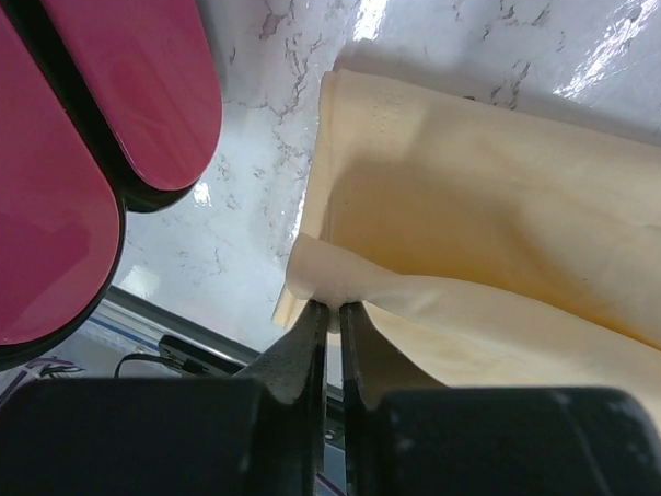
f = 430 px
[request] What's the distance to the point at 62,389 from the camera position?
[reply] About 3.4 cm
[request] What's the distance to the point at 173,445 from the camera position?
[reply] About 3.1 cm
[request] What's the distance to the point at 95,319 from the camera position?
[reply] About 43.4 cm
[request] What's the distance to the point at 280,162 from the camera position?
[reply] About 18.9 cm
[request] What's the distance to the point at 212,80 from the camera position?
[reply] About 15.2 cm
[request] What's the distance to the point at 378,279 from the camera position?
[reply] About 14.2 cm
